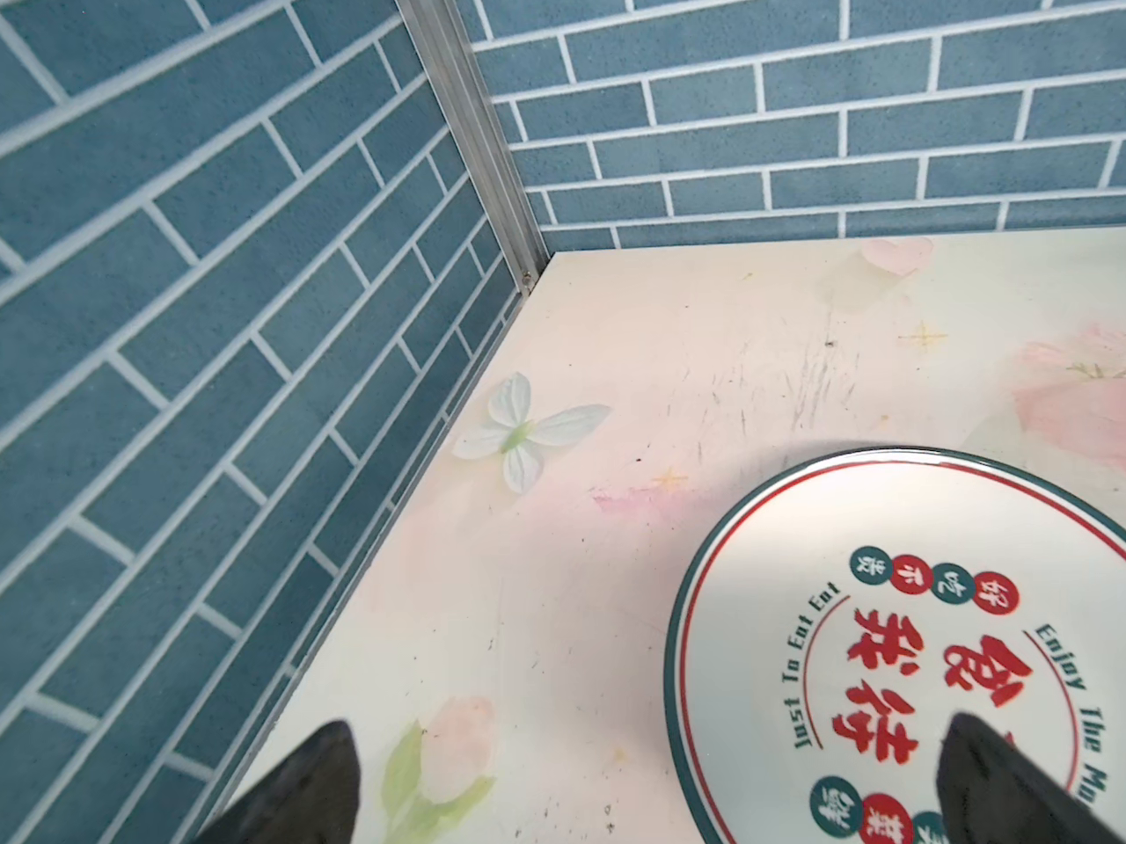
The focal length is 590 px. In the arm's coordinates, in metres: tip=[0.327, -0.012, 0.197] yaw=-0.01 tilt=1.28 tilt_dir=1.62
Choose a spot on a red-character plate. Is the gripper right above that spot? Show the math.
Red-character plate: at (834, 650)
Going straight down, the gripper lands: below the picture
Error right in the picture ~ 0.054 m
Error up in the picture ~ 0.081 m
Picture right, in the arm's axes = (cos(yaw), sin(yaw)) = (cos(-0.01), sin(-0.01)) = (1.000, -0.010)
Picture up, in the arm's axes = (-sin(yaw), cos(yaw)) = (0.010, 1.000)
Move = error right * picture right + error up * picture up = 0.054 * (1.000, -0.010) + 0.081 * (0.010, 1.000) = (0.055, 0.080) m
Goal = tip + move = (0.327, -0.012) + (0.055, 0.080) = (0.382, 0.068) m
Distance to move = sqrt(0.055**2 + 0.080**2) = 0.097 m
Lined up (within 0.02 m)? 0.097 >= 0.02, so no
